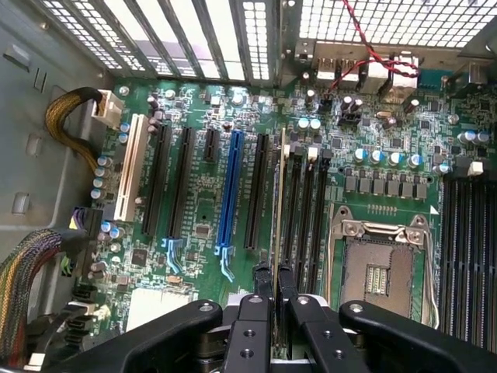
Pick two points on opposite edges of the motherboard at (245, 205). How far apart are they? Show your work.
Actual size ≈ 27.7 cm
Endpoints: (93, 206), (443, 204)
Size in the image = √((443 - 93)² + (206 - 204)²) = 350 px
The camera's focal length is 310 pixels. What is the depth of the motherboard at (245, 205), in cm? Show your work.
Depth = focal length · actual size / size in the image = 310 · 27.7 / 350 = 24.5 cm
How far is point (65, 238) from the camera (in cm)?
18.0
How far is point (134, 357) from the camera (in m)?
0.08
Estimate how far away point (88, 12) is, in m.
0.19
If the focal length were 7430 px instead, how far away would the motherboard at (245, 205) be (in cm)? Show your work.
Depth = focal length · actual size / size in the image = 7430 · 27.7 / 350 = 588.0 cm
